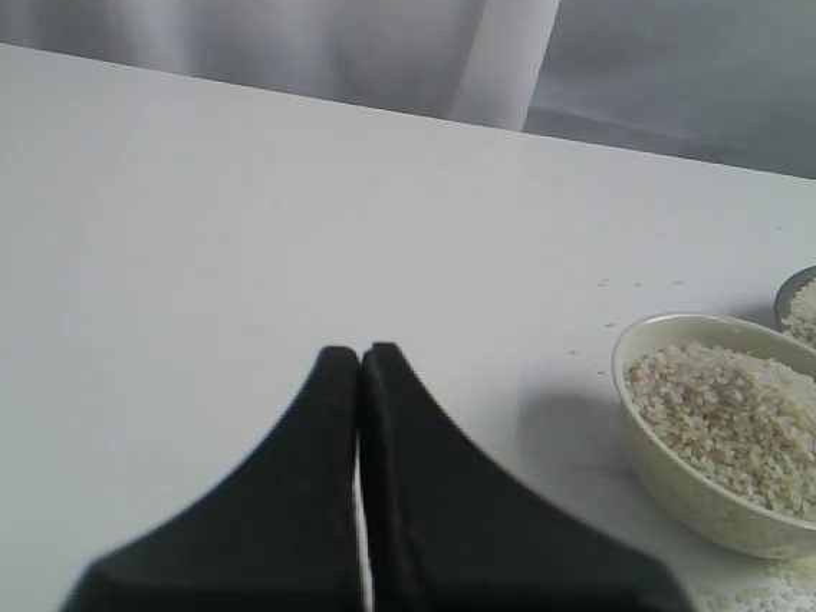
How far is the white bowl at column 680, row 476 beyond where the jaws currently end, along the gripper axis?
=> 0.130 m.
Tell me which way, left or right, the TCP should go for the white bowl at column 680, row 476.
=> Right.
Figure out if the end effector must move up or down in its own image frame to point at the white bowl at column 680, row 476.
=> Down.
